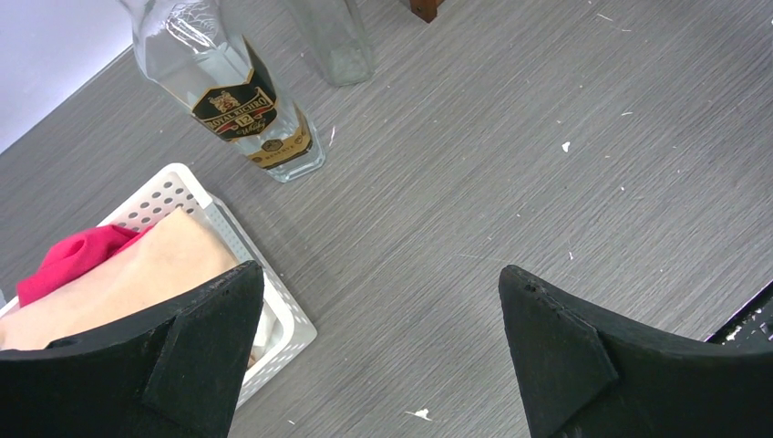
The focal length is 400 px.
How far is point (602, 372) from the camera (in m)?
0.076
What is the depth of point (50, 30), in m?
0.497
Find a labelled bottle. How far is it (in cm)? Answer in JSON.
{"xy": [202, 61], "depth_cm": 25.6}
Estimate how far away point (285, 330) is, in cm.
30.0
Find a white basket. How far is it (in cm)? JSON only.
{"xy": [172, 191], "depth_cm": 38.8}
